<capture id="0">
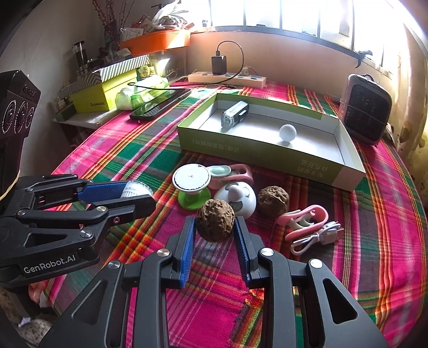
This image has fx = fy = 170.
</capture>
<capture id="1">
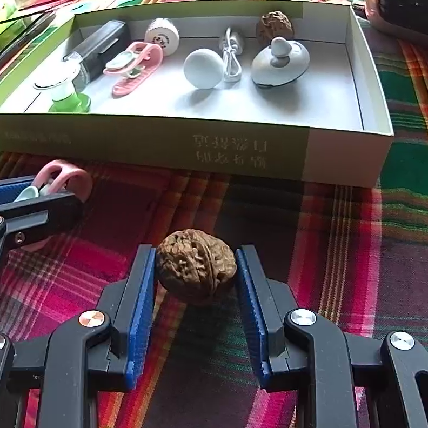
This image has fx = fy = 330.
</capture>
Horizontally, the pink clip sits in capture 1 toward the left.
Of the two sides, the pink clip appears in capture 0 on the right.
